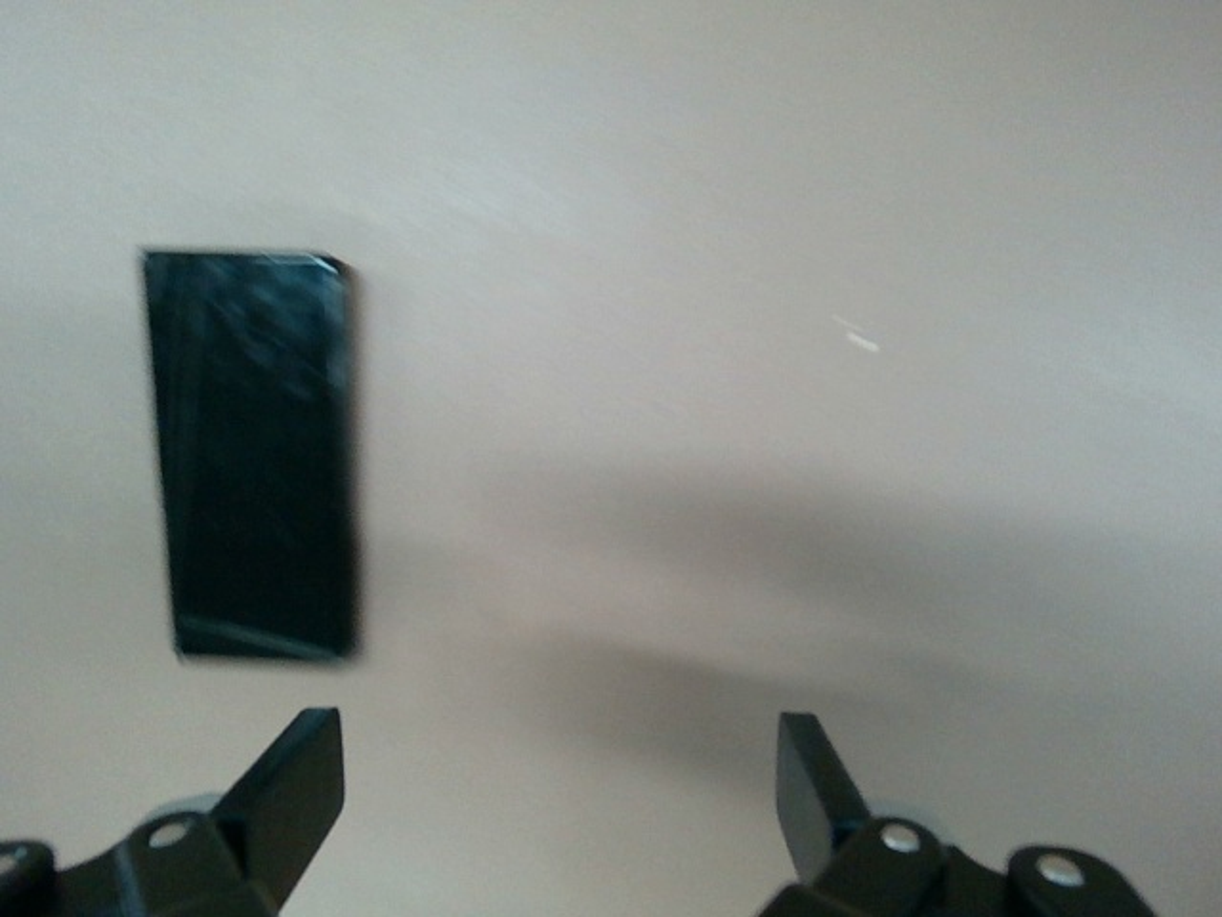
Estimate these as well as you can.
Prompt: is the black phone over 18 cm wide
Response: no

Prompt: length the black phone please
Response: roughly 15.4 cm

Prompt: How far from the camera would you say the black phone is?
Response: roughly 26.7 cm

